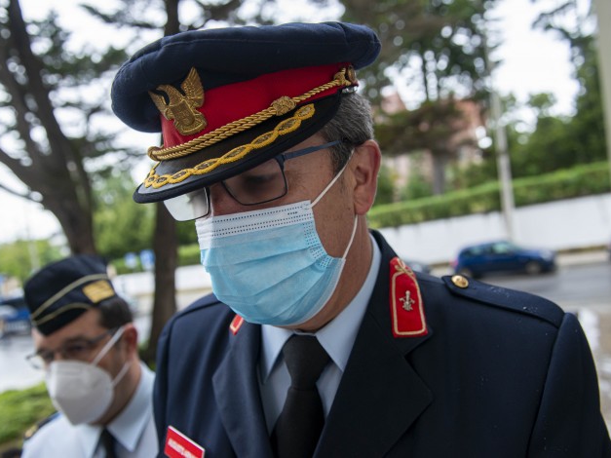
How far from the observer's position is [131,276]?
98.5ft

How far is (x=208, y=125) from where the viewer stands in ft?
3.88

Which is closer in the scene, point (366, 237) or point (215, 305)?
point (366, 237)

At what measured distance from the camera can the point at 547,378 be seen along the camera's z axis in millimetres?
1135

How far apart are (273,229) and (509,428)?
640 mm

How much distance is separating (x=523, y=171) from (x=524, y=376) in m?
27.6

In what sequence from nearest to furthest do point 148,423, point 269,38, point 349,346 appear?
point 269,38 < point 349,346 < point 148,423

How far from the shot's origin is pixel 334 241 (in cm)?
127

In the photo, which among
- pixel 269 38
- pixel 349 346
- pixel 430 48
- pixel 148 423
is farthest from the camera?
pixel 430 48

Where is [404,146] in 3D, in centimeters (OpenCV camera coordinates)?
(222, -184, 1215)

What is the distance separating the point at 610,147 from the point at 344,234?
9.46 meters

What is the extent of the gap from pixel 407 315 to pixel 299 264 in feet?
1.01

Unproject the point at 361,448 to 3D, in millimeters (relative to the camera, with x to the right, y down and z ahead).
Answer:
(119, 470, 1160)

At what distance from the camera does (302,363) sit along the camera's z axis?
1275 mm

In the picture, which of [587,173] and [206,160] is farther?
[587,173]

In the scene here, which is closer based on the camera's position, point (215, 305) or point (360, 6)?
point (215, 305)

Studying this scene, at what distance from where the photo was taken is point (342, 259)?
1.27m

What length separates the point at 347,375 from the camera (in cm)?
123

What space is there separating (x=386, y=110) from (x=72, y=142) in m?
8.20

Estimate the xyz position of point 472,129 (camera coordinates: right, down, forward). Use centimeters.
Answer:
(697, -419, 2286)

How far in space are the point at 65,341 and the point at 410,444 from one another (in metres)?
1.66

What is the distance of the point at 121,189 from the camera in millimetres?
40660

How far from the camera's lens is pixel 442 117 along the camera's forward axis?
15176mm
